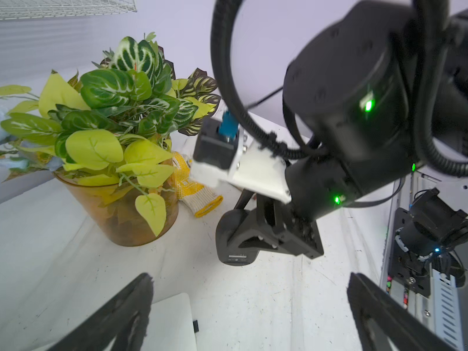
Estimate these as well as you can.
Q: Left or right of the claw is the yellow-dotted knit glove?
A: Should be left.
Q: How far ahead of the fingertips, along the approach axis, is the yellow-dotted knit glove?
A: Roughly 331 millimetres.
